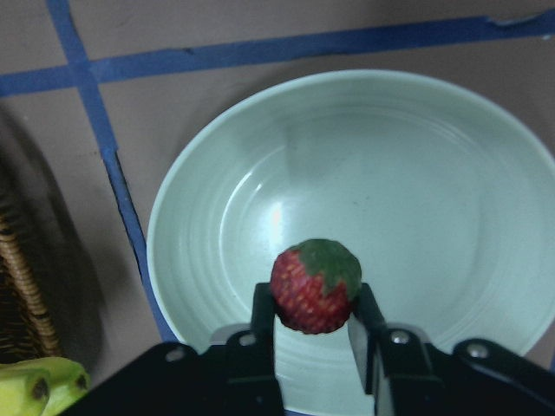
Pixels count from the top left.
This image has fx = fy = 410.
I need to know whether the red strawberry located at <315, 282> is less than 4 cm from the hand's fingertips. yes
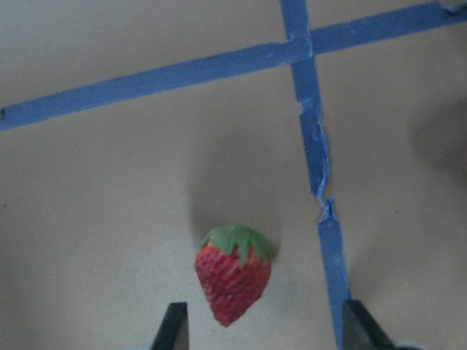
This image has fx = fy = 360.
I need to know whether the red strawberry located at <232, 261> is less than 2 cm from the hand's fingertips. no
